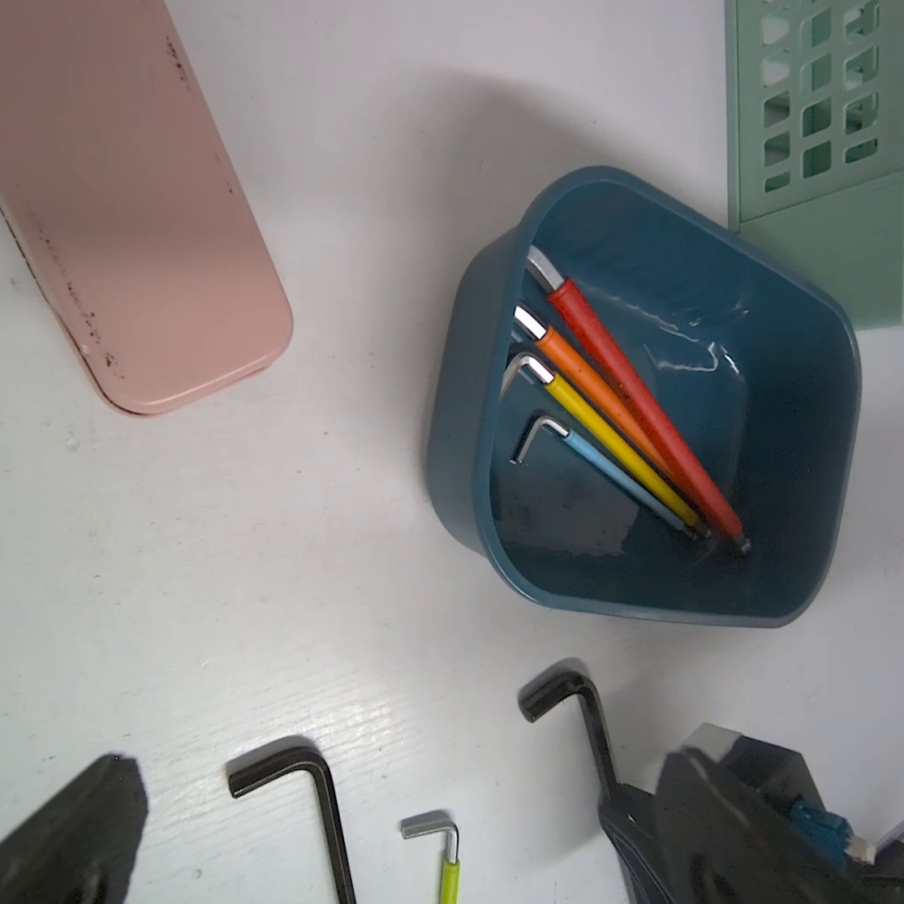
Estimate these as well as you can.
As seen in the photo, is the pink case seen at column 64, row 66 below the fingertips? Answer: No.
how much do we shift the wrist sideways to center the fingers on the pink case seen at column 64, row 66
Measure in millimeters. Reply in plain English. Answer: Seen from the wrist camera, the pink case seen at column 64, row 66 is offset from the fingertips by 102 mm to the left.
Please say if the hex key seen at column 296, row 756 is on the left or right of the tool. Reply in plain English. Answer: Measured against the claw, the hex key seen at column 296, row 756 lies left.
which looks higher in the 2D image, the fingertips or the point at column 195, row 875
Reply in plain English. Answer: In the 2D image, the fingertips appear higher than the point at column 195, row 875.
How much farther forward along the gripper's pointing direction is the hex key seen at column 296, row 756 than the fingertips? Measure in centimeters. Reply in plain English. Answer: Along where the gripper points, the separation between its tips and the hex key seen at column 296, row 756 is 9.7 cm.
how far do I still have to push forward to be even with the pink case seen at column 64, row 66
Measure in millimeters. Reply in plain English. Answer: To be level with the pink case seen at column 64, row 66, the gripper must still advance 136 mm.
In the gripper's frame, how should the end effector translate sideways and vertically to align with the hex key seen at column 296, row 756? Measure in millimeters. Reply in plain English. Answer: In the end effector's frame, pointing the fingers straight at the hex key seen at column 296, row 756 calls for a shift of 47 mm to the left and 125 mm down.
